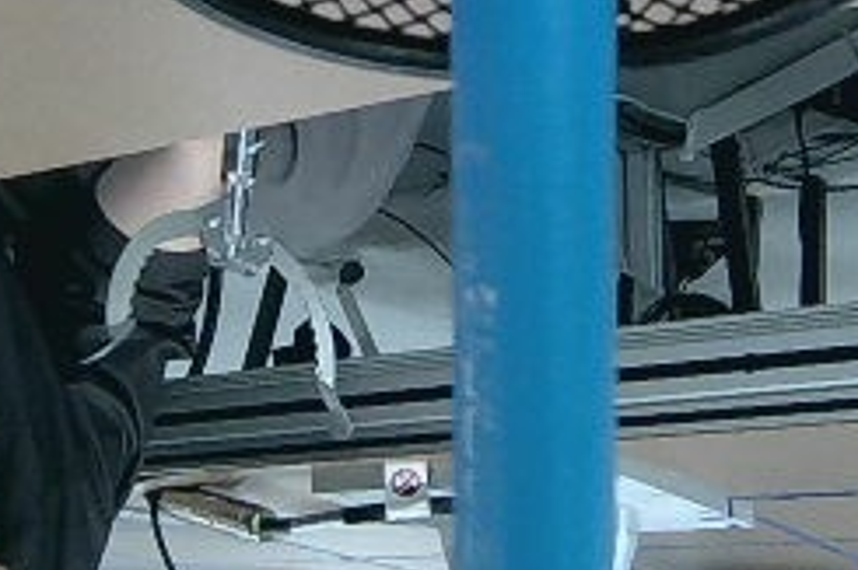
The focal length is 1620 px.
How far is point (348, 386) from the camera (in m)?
1.247
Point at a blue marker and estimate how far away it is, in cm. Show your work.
Position in the image: (530, 19)
Edge pixels: (458, 421), (615, 421)
Apparent size = 615 - 458 = 157 px
Real size ~ 1.4 cm
Distance from the camera = focal length * real size / apparent size = 1620 * 1.4 / 157 = 14.4 cm
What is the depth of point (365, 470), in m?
1.229
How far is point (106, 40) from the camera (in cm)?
44.4
